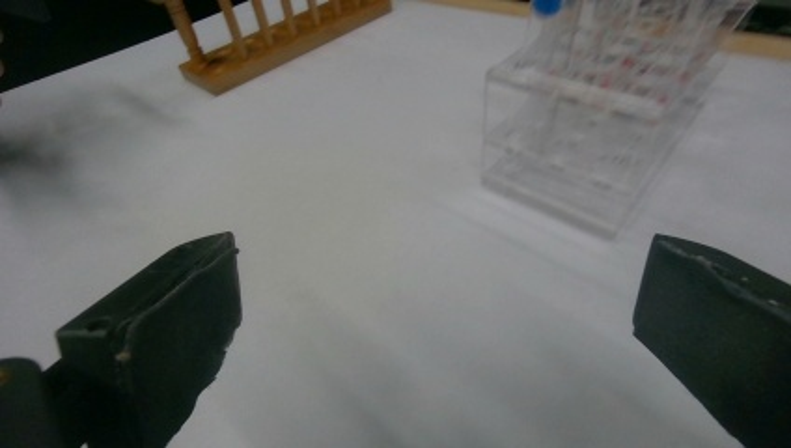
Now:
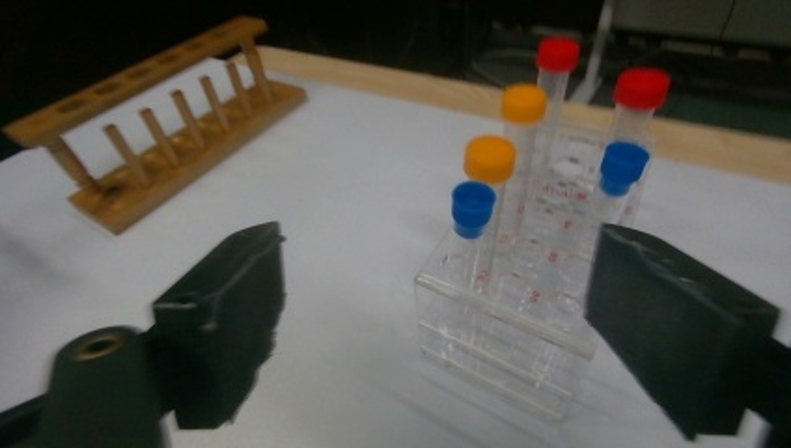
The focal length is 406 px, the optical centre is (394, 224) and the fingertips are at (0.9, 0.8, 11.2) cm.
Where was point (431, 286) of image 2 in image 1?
[505, 79]
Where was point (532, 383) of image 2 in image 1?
[594, 199]
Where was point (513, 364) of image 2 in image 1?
[579, 172]
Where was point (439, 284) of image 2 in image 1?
[512, 74]
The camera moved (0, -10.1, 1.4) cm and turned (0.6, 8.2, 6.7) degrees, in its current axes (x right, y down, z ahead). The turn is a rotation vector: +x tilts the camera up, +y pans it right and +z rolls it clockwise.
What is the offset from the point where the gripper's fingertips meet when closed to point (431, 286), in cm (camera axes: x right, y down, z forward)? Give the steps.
In image 1: (505, 79)
Lens distortion: small
Corrected for the turn = (505, 79) rotated by (-0.6, -8.2, -6.7) degrees = (428, 79)
Shift in y = 79 - 286 = -207 px
Pixels from centre = 79 - 224 = -145 px
Depth = (focal length * move down - pixels from centre * move ahead) / shift = (406 * (-10.1) - (-145) * 1.4) / (-207) = (-4100.6 - (-203)) / (-207) = -3897.6 / (-207) = 18.8 cm
Right of the camera = (x - centre x) * depth / focal length = (431 - 394) * 18.8 / 406 = 1.7 cm
Down from the camera = (y - centre y) * depth / focal length = (286 - 224) * 18.8 / 406 = 2.9 cm
Offset = (right, down, depth) - fingertips = (1.7, 2.9, 18.8) - (0.9, 0.8, 11.2) = (0.8, 2.1, 7.6) cm
Would the fingertips close on that exact spot? no
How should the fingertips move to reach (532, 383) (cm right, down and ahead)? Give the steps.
In image 1: (594, 199)
Lens distortion: small
Corrected for the turn = (594, 199) rotated by (-0.6, -8.2, -6.7) degrees = (522, 186)
Shift in y = 186 - 383 = -197 px
Pixels from centre = 186 - 224 = -38 px
Depth = (focal length * move down - pixels from centre * move ahead) / shift = (406 * (-10.1) - (-38) * 1.4) / (-197) = (-4100.6 - (-53.2)) / (-197) = -4047.4 / (-197) = 20.5 cm
Right of the camera = (x - centre x) * depth / focal length = (532 - 394) * 20.5 / 406 = 7.0 cm
Down from the camera = (y - centre y) * depth / focal length = (383 - 224) * 20.5 / 406 = 8.0 cm
Offset = (right, down, depth) - fingertips = (7.0, 8.0, 20.5) - (0.9, 0.8, 11.2) = (6.1, 7.2, 9.3) cm
Would the fingertips close on that exact spot? no
